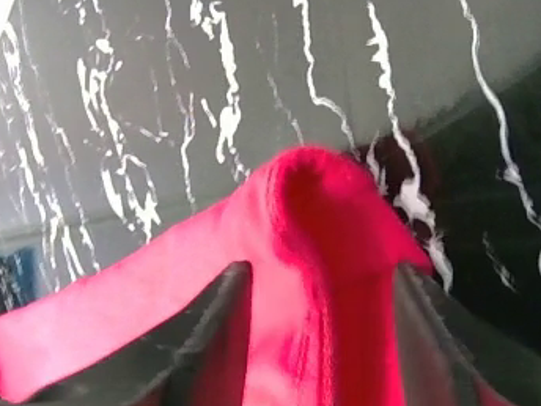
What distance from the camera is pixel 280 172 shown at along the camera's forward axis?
150mm

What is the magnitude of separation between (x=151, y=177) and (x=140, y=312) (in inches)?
2.42

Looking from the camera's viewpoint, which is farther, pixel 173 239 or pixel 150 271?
pixel 150 271

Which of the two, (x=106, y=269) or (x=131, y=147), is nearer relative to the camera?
(x=131, y=147)

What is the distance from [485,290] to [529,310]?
1.1 centimetres

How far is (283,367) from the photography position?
162 mm

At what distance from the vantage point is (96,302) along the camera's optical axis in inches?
12.73

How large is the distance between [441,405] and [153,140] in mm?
193

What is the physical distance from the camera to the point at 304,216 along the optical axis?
152 millimetres

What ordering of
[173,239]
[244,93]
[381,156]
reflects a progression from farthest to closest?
[173,239], [244,93], [381,156]

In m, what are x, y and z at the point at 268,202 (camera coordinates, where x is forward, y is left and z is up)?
(0.153, 0.000, 0.000)

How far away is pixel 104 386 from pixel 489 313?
3.49 inches

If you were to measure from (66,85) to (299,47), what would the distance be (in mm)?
194

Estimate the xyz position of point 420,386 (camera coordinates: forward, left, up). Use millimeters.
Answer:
(100, -25, -30)

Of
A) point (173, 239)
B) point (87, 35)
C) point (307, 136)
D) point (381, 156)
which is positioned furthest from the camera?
point (87, 35)

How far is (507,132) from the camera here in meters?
0.12

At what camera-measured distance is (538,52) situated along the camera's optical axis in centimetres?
11.2

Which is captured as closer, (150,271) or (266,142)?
(266,142)

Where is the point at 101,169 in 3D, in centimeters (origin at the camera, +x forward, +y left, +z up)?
(30.7, 8.1, 1.7)

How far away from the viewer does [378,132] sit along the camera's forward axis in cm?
15.1

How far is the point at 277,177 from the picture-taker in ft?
0.49

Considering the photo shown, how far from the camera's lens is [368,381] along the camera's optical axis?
15.4 centimetres

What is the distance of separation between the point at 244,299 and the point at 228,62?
0.10 m
